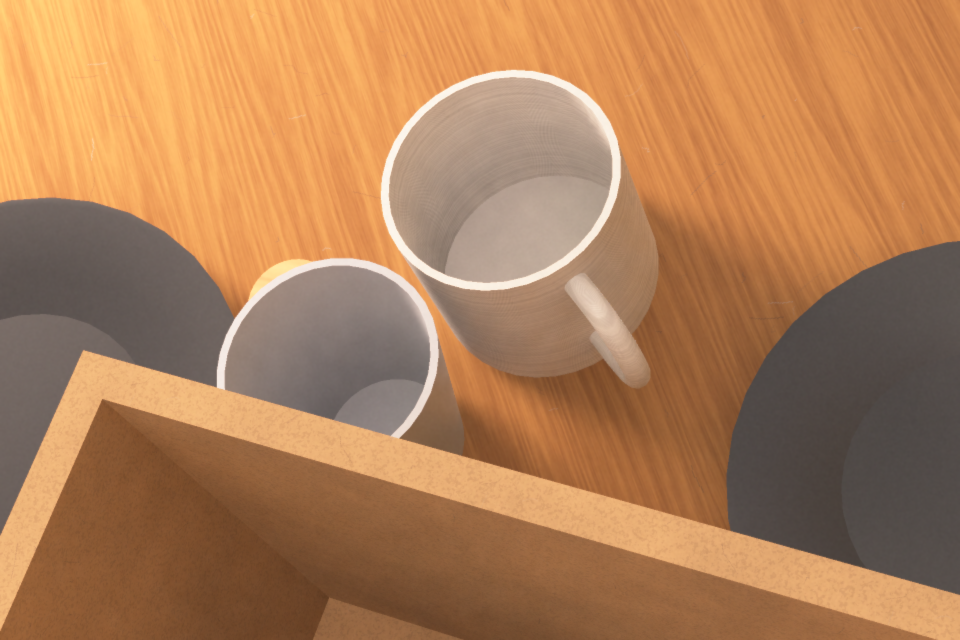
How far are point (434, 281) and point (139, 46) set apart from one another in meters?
0.25

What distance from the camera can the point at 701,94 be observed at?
0.83 meters

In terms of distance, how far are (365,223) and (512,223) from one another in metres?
0.07

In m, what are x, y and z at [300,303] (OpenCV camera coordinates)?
(-0.068, -0.006, 0.757)

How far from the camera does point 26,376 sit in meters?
0.85

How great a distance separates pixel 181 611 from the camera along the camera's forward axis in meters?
0.67

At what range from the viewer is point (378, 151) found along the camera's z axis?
0.86 meters

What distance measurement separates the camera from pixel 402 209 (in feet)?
2.52

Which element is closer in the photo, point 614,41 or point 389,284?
point 389,284

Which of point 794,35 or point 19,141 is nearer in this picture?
point 794,35

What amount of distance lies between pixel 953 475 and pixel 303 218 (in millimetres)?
294

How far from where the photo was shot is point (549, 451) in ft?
2.58

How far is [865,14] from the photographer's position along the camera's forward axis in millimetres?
829

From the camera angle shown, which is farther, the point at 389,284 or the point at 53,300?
the point at 53,300

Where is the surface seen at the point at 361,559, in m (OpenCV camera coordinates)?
(-0.040, 0.081, 0.680)

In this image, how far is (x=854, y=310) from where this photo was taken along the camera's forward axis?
2.505 ft

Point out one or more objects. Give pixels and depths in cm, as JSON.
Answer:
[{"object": "mug", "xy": [517, 214], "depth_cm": 82.7}]

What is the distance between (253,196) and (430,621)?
0.717ft
